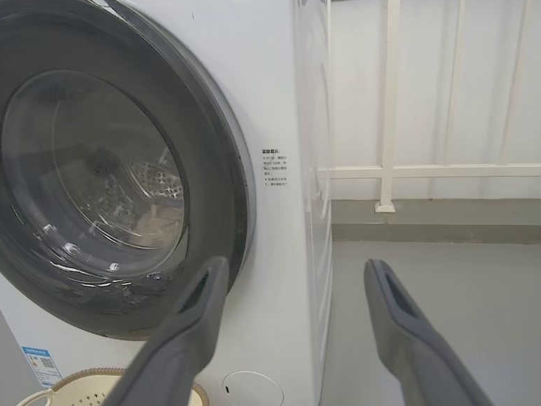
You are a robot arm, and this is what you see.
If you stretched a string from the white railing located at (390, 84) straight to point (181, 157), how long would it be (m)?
around 0.848 m

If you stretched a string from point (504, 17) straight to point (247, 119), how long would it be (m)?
around 1.055 m

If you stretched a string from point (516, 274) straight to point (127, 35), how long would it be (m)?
around 1.096 m

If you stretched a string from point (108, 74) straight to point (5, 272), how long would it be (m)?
around 0.369 m

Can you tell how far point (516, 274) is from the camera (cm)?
around 94.3 cm

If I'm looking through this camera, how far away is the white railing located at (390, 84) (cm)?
around 104.8 cm

